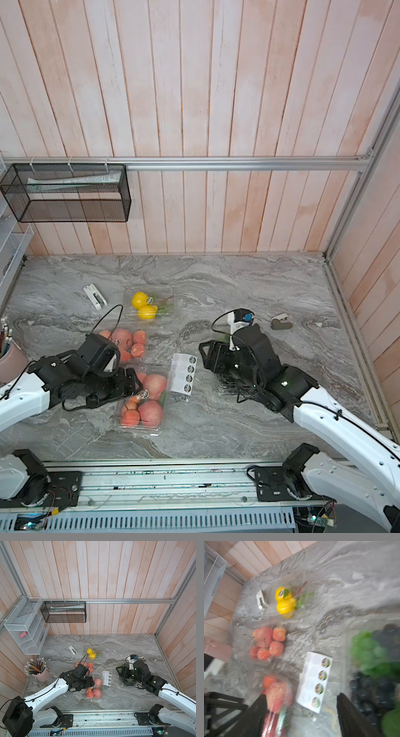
<question>In this picture, how far from the camera is the grape box at (398, 649) in m?</question>
<answer>0.147m.</answer>
<question>How far must the arm move sideways so the gripper is aligned with the grape box at (398, 649) in m?</question>
<answer>0.128m to the right.</answer>
<question>Up-down offset from the TCP line to the grape box at (398, 649), per the wrist camera in m?</question>
<answer>0.009m up.</answer>
